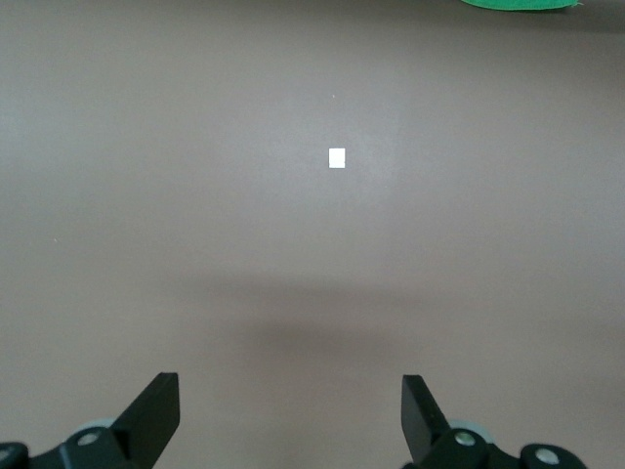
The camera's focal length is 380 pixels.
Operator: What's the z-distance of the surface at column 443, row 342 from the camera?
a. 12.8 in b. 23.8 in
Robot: b. 23.8 in
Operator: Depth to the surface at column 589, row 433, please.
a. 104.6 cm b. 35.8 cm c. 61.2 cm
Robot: c. 61.2 cm
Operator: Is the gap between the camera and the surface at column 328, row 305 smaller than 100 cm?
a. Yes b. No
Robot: a. Yes
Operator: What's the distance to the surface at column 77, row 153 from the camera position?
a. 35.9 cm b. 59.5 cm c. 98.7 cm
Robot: b. 59.5 cm
